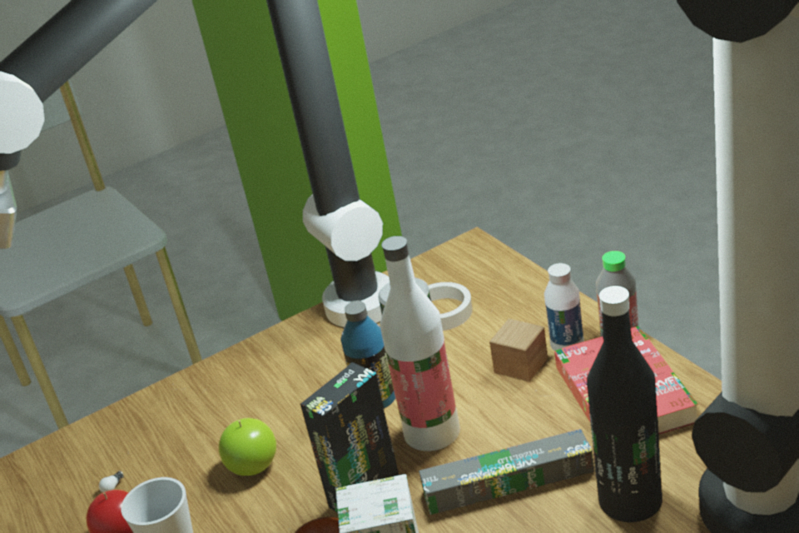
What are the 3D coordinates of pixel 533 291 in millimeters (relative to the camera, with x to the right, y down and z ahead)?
(206, 39, 1768)

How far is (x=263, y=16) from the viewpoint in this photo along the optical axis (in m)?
2.408

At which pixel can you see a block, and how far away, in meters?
(518, 350), 1.565 meters

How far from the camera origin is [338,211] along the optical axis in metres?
1.672

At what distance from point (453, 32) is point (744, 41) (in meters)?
4.003

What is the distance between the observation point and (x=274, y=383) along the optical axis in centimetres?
168.3

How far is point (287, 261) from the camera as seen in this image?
2986 mm

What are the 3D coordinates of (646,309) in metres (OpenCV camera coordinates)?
(0.654, 0.114, 3.036)

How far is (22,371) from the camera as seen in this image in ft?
10.478

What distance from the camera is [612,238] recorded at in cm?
334.7

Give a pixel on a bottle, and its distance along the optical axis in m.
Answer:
(563, 308), 1.585 m

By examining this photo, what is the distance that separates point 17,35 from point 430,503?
3028 mm

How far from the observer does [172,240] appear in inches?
148.66

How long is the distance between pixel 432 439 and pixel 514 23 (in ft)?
11.821

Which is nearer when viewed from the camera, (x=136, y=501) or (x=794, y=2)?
(x=794, y=2)

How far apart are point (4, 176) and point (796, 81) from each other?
35.70 inches

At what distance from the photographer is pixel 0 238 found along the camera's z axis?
1391 mm

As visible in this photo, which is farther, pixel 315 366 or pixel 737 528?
pixel 315 366

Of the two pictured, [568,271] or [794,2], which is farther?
[568,271]
